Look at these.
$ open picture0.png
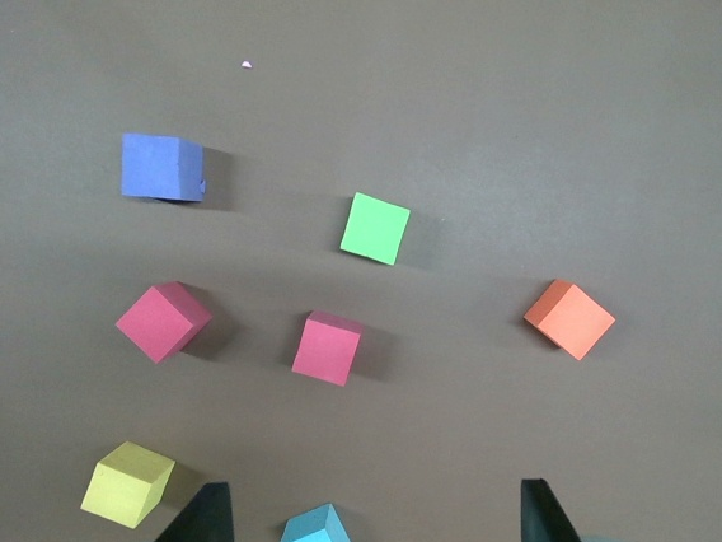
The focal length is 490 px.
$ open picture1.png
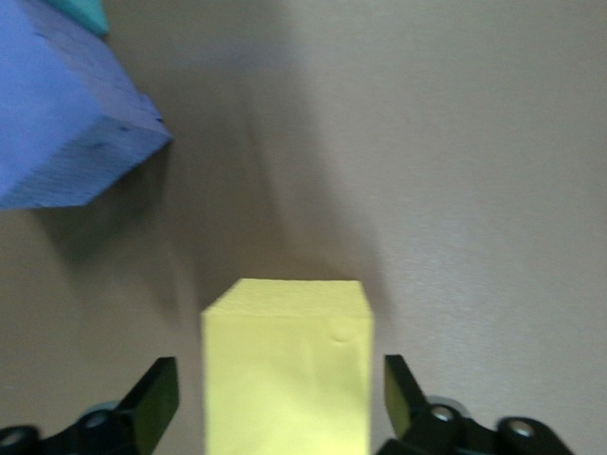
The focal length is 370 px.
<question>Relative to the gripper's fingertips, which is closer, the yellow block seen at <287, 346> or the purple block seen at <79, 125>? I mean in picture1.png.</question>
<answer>The yellow block</answer>
